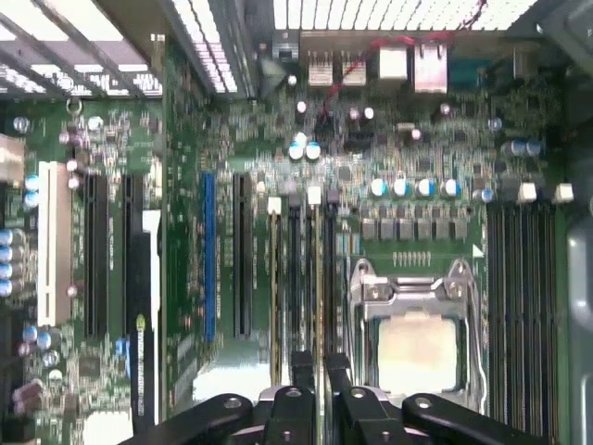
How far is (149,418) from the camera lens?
0.14 meters

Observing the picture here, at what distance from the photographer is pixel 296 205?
191mm

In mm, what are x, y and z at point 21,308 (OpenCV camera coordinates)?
(-151, 44, 201)

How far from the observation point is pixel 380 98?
21.0cm

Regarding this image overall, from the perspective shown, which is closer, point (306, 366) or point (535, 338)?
point (306, 366)

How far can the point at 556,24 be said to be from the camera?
0.526 feet

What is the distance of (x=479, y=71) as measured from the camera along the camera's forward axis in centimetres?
20.6

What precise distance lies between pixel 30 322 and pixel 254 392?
0.424ft

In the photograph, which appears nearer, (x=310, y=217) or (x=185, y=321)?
(x=185, y=321)

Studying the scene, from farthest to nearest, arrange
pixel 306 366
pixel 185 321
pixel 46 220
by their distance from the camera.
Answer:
pixel 46 220 > pixel 185 321 > pixel 306 366

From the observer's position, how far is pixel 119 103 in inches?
8.21

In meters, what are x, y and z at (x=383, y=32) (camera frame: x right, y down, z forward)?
(0.043, -0.095, 0.177)

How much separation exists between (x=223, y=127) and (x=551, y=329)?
21.9 centimetres

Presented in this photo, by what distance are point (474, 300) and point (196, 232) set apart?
0.519ft

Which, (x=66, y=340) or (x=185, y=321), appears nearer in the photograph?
(x=185, y=321)

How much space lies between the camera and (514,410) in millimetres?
205

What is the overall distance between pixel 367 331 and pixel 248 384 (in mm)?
73

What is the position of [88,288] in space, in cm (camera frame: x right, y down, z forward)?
(-11.2, 3.3, 19.7)

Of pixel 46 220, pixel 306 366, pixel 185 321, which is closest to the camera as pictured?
pixel 306 366

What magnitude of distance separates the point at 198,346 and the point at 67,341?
0.275 feet

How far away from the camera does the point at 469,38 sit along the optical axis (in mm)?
180

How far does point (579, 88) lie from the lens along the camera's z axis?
200 millimetres

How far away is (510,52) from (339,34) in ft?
0.30
